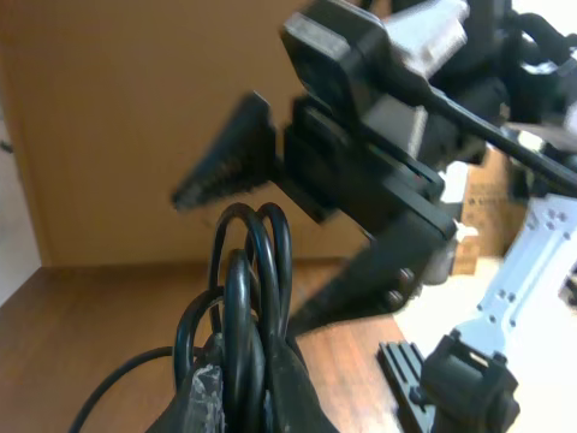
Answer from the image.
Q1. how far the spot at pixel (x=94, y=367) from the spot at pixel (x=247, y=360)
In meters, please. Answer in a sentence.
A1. Going straight from the spot at pixel (x=94, y=367) to the spot at pixel (x=247, y=360) covers 0.660 meters.

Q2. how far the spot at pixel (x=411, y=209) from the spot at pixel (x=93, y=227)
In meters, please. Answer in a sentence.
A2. Going straight from the spot at pixel (x=411, y=209) to the spot at pixel (x=93, y=227) covers 0.917 meters.

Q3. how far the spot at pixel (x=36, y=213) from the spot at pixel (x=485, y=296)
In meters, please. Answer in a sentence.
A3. Going straight from the spot at pixel (x=36, y=213) to the spot at pixel (x=485, y=296) covers 0.948 meters.

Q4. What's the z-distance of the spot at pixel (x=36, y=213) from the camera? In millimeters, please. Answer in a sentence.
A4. The camera sees the spot at pixel (x=36, y=213) at a depth of 897 millimeters.

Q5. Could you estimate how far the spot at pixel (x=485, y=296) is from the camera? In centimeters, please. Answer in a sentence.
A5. The distance from the camera to the spot at pixel (x=485, y=296) is 44.2 centimeters.

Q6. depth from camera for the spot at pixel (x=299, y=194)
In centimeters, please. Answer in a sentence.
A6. The spot at pixel (x=299, y=194) appears at a camera distance of 25.3 centimeters.

